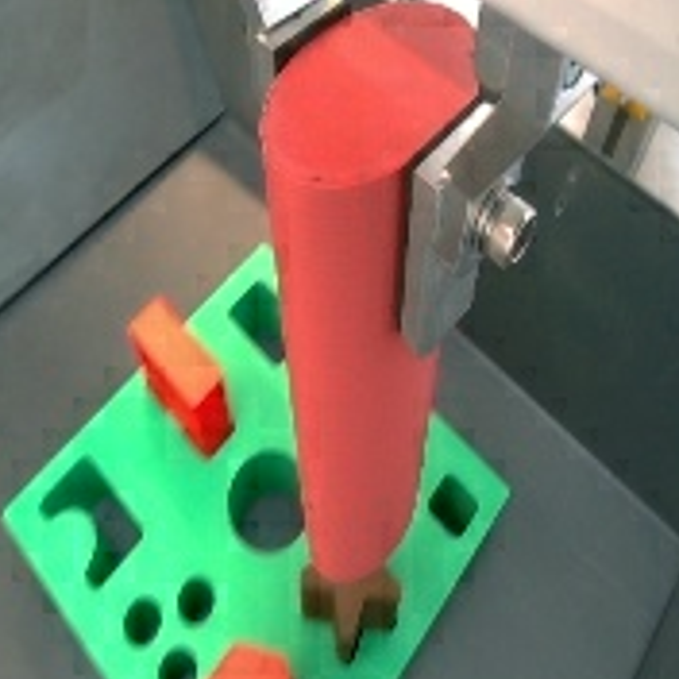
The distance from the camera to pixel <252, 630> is 347 mm.
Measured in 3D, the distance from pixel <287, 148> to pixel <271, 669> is 227 mm.
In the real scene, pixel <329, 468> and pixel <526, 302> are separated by 310 mm, point to point.
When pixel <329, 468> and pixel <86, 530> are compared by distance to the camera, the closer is pixel <329, 468>.
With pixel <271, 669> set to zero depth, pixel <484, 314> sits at 191 mm.
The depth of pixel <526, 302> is 453 mm.
